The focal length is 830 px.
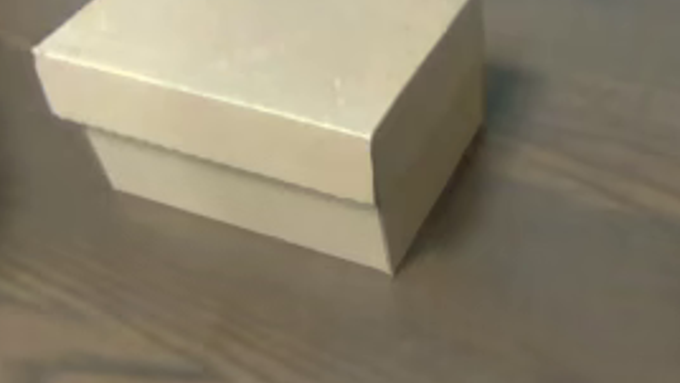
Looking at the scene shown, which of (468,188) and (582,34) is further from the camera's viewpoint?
(582,34)

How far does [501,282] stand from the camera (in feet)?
1.413

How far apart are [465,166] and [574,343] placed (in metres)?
0.140

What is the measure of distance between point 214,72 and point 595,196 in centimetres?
21.9

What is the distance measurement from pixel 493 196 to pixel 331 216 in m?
0.104

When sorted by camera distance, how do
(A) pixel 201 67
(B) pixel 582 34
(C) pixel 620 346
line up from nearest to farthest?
(C) pixel 620 346 < (A) pixel 201 67 < (B) pixel 582 34

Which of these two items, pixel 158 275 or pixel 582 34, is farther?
pixel 582 34

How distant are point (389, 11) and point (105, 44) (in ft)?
0.481

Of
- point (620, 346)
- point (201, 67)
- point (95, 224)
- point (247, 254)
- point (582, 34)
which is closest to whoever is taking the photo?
point (620, 346)

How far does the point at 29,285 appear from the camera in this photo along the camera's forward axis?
19.02 inches

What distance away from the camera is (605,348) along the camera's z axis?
391 millimetres

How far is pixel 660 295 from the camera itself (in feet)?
1.336

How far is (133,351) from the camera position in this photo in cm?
43.8

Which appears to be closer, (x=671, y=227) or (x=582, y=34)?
(x=671, y=227)

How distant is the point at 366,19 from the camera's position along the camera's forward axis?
437 mm

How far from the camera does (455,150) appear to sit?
481mm

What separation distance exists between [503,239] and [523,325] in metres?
0.059

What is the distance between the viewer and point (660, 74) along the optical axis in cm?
52.7

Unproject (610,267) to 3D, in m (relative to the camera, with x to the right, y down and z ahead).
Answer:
(0.145, 0.040, 0.426)

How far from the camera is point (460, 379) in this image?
1.289 ft

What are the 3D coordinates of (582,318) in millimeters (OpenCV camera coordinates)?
(125, 65, 406)

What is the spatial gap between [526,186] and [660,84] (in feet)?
0.417

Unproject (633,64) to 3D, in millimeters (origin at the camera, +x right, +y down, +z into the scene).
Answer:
(196, -84, 540)
